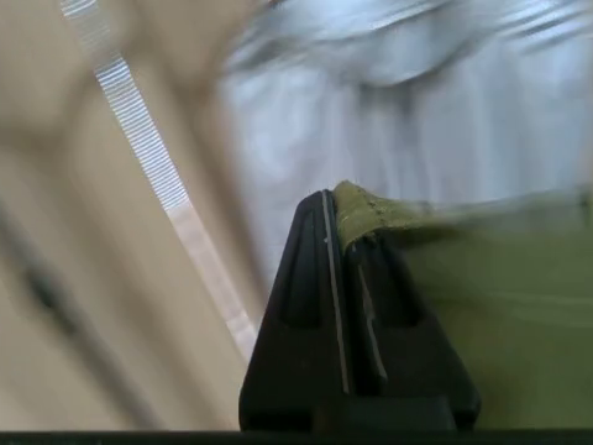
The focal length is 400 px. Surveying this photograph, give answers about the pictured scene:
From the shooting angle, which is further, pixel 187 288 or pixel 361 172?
pixel 187 288

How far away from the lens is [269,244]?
0.710m

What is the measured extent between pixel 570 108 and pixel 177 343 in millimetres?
764

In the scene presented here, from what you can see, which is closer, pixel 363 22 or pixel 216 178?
pixel 363 22

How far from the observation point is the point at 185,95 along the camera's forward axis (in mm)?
622

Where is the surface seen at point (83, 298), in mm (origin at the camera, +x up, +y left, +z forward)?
(-125, 352, 678)

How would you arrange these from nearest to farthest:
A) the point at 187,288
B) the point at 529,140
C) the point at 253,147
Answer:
the point at 529,140 → the point at 253,147 → the point at 187,288

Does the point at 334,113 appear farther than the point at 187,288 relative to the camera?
No

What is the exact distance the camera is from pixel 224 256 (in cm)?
69.3

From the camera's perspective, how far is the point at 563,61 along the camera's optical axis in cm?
35.1

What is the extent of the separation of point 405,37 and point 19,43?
49.5 cm

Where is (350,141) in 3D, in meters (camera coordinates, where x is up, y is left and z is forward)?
(0.100, -0.065, 0.501)

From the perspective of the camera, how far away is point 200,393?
89.6 centimetres

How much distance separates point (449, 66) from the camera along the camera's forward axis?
386mm

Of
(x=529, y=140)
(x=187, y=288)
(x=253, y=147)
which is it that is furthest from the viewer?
(x=187, y=288)

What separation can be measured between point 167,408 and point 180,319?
0.667ft

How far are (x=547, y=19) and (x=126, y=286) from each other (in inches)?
28.10

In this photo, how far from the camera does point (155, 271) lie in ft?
2.405

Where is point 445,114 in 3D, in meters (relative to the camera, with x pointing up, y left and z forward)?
(0.112, -0.152, 0.415)

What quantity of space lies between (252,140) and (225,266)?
23.5 cm

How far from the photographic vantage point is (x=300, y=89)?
50.4cm

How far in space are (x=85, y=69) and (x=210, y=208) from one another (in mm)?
250

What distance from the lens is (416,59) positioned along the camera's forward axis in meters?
0.390
